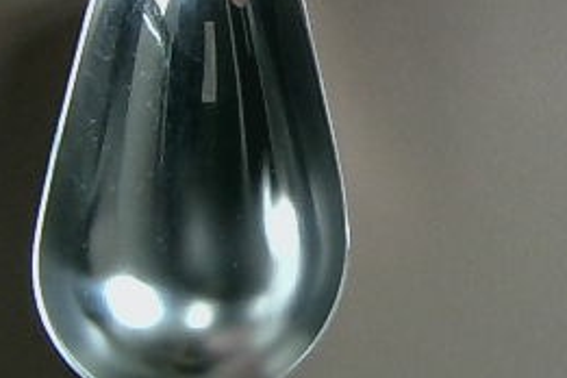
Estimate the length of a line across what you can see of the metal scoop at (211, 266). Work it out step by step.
Actual span ≈ 9.7 cm
Edges: (37, 232), (338, 292)
Apparent span = √((338 - 37)² + (292 - 232)²) = 307 px
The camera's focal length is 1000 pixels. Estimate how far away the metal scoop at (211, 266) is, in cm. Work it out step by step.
Distance = focal length · actual span / apparent span = 1000 · 9.7 / 307 = 31.6 cm
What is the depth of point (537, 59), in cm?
37.1
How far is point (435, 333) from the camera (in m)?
0.364
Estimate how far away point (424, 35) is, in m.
0.368
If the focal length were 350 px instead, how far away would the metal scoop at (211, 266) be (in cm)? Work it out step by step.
Distance = focal length · actual span / apparent span = 350 · 9.7 / 307 = 11.1 cm
